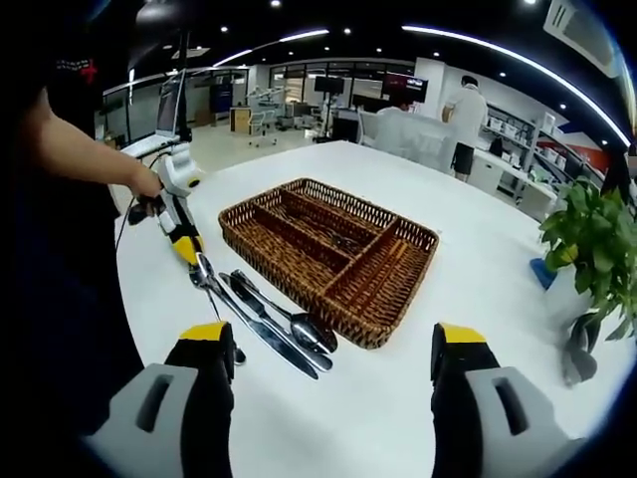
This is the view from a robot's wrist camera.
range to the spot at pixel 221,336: 8.4cm.
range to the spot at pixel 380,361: 23.1cm.
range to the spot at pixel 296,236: 36.4cm.
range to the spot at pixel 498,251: 45.6cm.
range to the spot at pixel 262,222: 41.4cm.
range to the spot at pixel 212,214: 44.7cm.
